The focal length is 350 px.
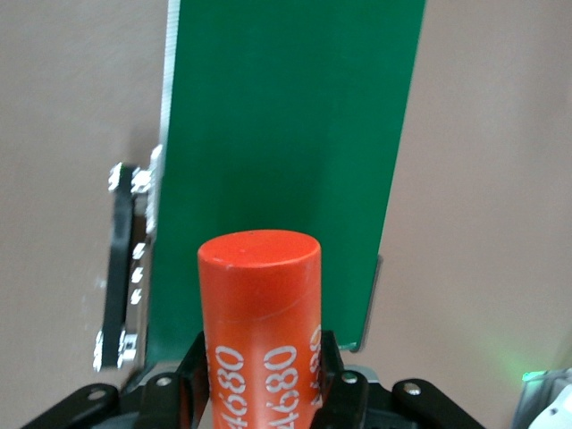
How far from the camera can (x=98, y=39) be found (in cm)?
22.6

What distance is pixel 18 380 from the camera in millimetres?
252

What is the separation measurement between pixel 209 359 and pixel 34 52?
0.728 feet

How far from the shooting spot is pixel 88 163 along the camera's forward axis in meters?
0.238

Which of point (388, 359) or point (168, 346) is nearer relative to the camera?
point (168, 346)

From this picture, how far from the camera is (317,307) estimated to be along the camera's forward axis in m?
0.131

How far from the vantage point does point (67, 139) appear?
0.231m

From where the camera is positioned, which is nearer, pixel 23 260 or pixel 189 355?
pixel 189 355

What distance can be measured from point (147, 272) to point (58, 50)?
0.506 ft

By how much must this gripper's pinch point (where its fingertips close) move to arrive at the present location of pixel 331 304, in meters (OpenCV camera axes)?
(0.040, -0.002, 0.078)

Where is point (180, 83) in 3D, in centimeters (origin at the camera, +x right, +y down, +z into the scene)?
(-5.8, -7.2, 18.3)

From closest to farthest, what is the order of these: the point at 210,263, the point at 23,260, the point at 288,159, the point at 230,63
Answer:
the point at 210,263 < the point at 230,63 < the point at 288,159 < the point at 23,260

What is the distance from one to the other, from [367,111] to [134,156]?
0.164 m

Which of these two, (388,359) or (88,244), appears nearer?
(88,244)

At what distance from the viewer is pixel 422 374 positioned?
0.383m

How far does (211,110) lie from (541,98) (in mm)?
356

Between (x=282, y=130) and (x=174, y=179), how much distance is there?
68 mm

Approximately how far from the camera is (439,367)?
0.389 meters

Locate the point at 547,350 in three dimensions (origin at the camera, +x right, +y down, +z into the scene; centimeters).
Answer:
(33.7, 17.3, 44.8)

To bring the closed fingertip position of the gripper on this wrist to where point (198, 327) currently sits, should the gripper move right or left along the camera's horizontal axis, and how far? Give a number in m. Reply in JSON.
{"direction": "left", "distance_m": 0.046}

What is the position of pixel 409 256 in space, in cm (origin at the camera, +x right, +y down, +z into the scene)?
(12.0, 3.8, 34.4)

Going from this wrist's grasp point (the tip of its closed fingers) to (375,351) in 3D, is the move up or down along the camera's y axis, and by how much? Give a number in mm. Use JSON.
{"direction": "down", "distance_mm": 75}

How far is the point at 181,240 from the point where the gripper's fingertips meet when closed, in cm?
8.0

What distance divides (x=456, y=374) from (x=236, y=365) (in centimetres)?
37.6

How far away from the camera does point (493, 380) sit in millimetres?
425

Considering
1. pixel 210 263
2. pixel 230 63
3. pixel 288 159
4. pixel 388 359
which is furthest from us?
pixel 388 359

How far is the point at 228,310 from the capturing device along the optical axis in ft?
0.387
